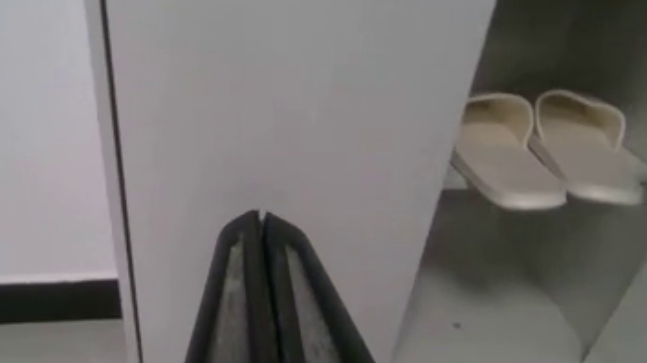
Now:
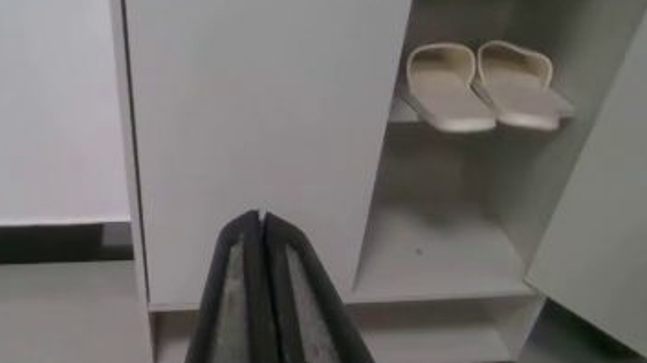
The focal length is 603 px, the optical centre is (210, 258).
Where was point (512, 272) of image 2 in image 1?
[568, 355]
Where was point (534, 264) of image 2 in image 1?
[596, 346]
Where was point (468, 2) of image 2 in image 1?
[515, 36]
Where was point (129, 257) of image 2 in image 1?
[123, 316]
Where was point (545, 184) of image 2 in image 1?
[610, 254]
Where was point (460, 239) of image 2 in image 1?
[504, 308]
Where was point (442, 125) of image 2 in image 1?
[501, 200]
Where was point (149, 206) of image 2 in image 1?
[144, 300]
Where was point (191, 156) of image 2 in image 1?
[195, 245]
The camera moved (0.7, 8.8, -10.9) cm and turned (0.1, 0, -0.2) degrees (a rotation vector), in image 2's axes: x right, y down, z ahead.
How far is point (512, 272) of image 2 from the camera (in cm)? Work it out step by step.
Same point in image 1: (568, 355)
Lens distortion: small
Without the rotation = (568, 355) rotated by (-0.1, 0, 0.2) degrees = (568, 357)
Shift in y = 357 - 272 = 85 px
Pixels from centre = 357 - 258 = 99 px
Depth = (focal length · move down - pixels from centre · move ahead) / shift = (603 · 8.8 - 99 · (-10.9)) / 85 = (5306.4 - (-1079.1)) / 85 = 6385.5 / 85 = 75.1 cm
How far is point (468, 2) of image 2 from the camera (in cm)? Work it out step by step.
Same point in image 1: (515, 36)
Lens distortion: small
Without the rotation = (515, 36) rotated by (-0.1, 0, 0.2) degrees = (516, 38)
Shift in x = 516 - 468 = 48 px
Pixels from centre = 516 - 210 = 306 px
Depth = (focal length · move right - pixels from centre · move ahead) / shift = (603 · 0.7 - 306 · (-10.9)) / 48 = (422.1 - (-3335.4)) / 48 = 3757.5 / 48 = 78.3 cm
